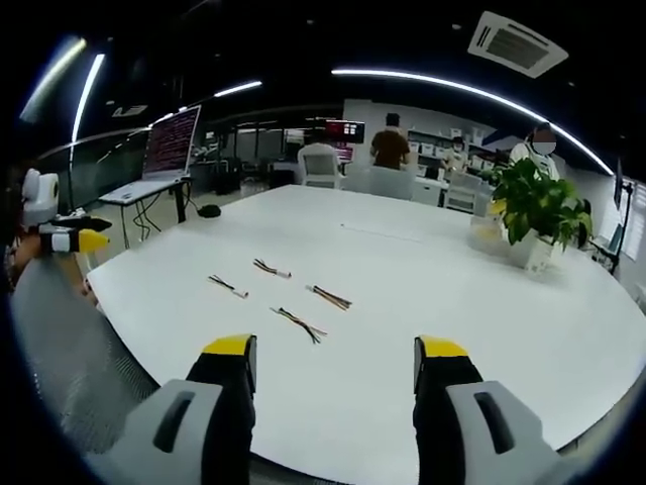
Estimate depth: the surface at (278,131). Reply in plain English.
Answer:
From where the picture was taken, the surface at (278,131) is about 473.5 centimeters away.
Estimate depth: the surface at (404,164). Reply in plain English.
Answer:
From where the picture was taken, the surface at (404,164) is about 241.9 centimeters away.
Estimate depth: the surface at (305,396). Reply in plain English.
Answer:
From where the picture was taken, the surface at (305,396) is about 17.7 centimeters away.
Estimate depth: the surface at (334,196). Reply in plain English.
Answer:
From where the picture was taken, the surface at (334,196) is about 104.1 centimeters away.
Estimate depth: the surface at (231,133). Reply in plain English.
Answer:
From where the picture was taken, the surface at (231,133) is about 459.7 centimeters away.
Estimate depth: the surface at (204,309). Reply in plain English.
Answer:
From where the picture was taken, the surface at (204,309) is about 27.0 centimeters away.
